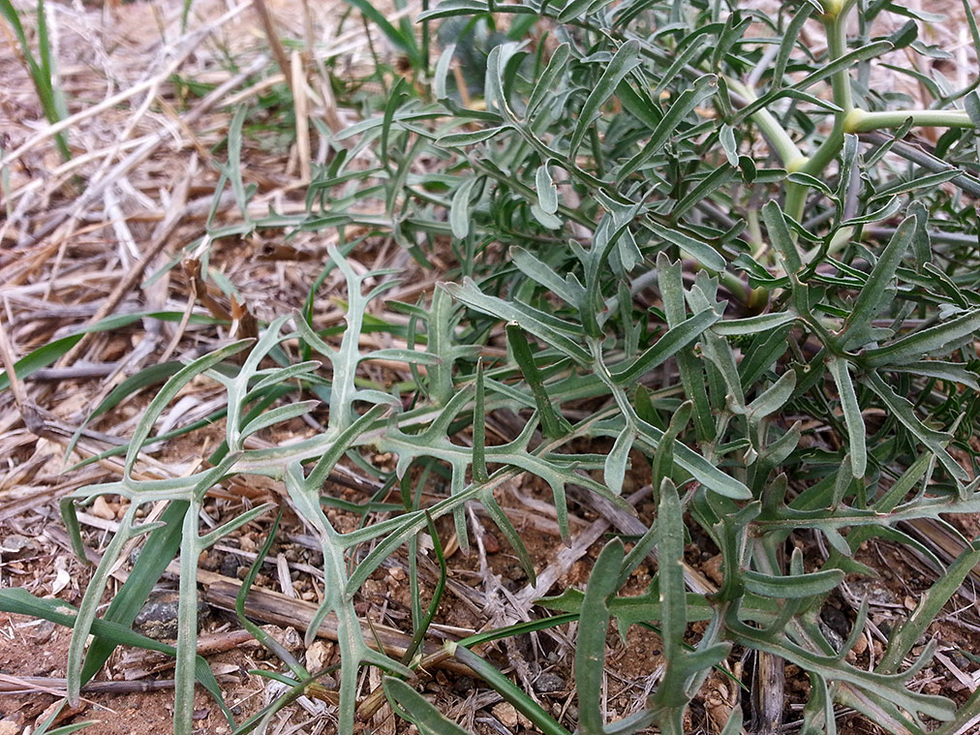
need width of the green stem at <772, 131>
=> 0.5 centimeters
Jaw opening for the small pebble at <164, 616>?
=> 1.1 centimeters
